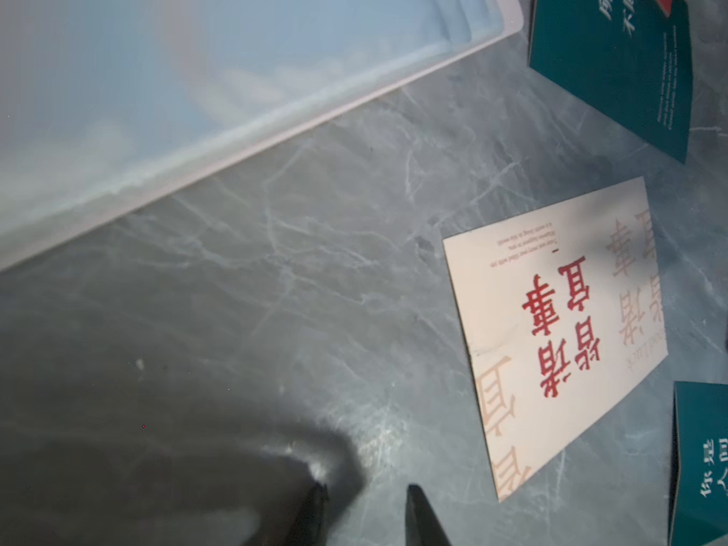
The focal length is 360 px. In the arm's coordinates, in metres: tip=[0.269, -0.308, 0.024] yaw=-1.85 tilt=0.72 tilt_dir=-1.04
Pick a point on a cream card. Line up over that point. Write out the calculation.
Cream card: at (553, 273)
Where the gripper would land: (352, 491)
Gap right in the image ≈ 0.093 m
Gap up in the image ≈ 0.062 m
Image right, in the arm's axes = (cos(yaw), sin(yaw)) = (cos(-1.85), sin(-1.85)) = (-0.276, -0.961)
Image up, in the arm's axes = (-sin(yaw), cos(yaw)) = (0.961, -0.276)
Move = gap right × image right + gap up × image up = 0.093 × (-0.276, -0.961) + 0.062 × (0.961, -0.276) = (0.034, -0.106) m
New position = tip + move = (0.269, -0.308) + (0.034, -0.106) = (0.303, -0.414) m
Length of the move = √(0.034² + (-0.106)²) = 0.111 m
Lined up before the move (within 0.02 m)? 0.111 ≥ 0.02, so no
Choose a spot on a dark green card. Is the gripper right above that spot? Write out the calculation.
Dark green card: at (718, 435)
Where the gripper would land: (352, 491)
Gap right in the image ≈ 0.264 m
Gap up in the image ≈ -0.027 m, ignoring height (the point only appears above the landing spot because of the viewpoint)
Image right, in the arm's axes = (cos(yaw), sin(yaw)) = (cos(-1.85), sin(-1.85)) = (-0.276, -0.961)
Image up, in the arm's axes = (-sin(yaw), cos(yaw)) = (0.961, -0.276)
Move = gap right × image right + gap up × image up = 0.264 × (-0.276, -0.961) + (-0.027) × (0.961, -0.276) = (-0.099, -0.246) m
New position = tip + move = (0.269, -0.308) + (-0.099, -0.246) = (0.170, -0.554) m
Length of the move = √((-0.099)² + (-0.246)²) = 0.265 m
Lined up (within 0.02 m)? 0.265 ≥ 0.02, so no
